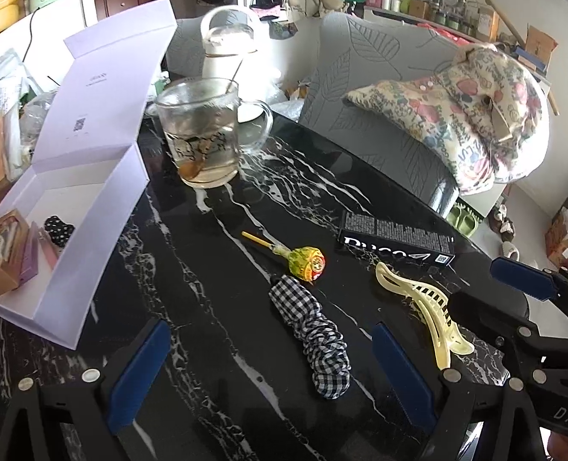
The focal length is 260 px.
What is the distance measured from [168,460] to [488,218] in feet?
6.222

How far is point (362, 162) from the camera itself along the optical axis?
338mm

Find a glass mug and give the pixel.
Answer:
(202,137)

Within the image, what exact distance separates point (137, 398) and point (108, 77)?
410 mm

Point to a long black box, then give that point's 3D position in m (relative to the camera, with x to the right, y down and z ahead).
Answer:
(396, 237), at (0.103, 0.005, 0.225)

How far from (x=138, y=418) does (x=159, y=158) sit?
327mm

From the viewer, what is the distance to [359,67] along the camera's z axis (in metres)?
0.458

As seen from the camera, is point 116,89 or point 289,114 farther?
point 289,114

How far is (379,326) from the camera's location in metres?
0.105

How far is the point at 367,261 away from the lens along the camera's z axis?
231mm

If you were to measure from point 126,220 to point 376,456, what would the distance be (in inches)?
12.64

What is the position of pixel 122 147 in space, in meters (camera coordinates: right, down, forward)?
(-0.190, -0.103, 0.259)

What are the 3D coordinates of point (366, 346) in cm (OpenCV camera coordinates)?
(6.4, 8.7, 17.8)

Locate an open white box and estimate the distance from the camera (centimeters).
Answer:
(57, 222), 21.7 centimeters

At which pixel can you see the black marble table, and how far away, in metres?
[202,290], 0.205 metres

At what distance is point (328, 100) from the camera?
1.734ft

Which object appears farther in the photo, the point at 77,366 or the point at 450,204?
the point at 450,204

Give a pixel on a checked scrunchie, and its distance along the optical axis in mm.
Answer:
[313, 333], 159 mm

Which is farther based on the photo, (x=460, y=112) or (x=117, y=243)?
(x=460, y=112)

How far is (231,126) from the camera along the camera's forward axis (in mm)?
247

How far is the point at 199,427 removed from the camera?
13.3cm

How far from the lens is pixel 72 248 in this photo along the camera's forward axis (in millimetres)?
165

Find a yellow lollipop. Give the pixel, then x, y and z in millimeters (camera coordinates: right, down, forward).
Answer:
(304, 261), at (16, 24, 200)
